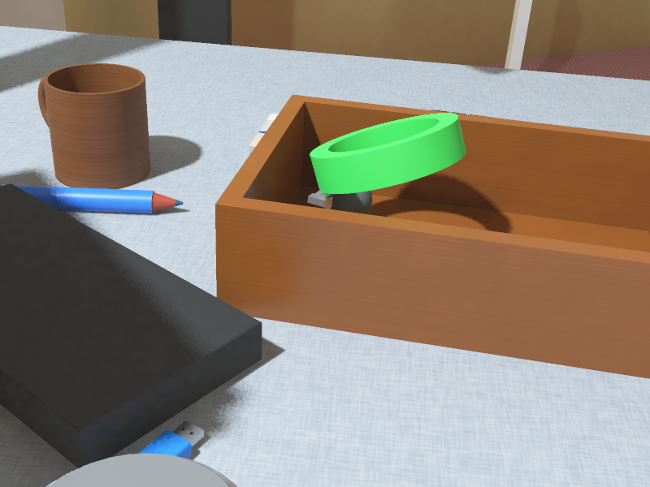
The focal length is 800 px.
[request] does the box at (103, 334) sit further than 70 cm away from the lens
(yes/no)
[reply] No
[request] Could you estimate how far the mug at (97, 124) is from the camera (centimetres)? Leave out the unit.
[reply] 60.8
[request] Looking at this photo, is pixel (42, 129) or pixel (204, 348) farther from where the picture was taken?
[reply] pixel (42, 129)
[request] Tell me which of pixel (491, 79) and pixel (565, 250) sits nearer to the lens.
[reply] pixel (565, 250)
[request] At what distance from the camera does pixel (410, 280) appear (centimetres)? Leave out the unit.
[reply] 46.2
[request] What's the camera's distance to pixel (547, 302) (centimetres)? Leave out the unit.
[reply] 45.2
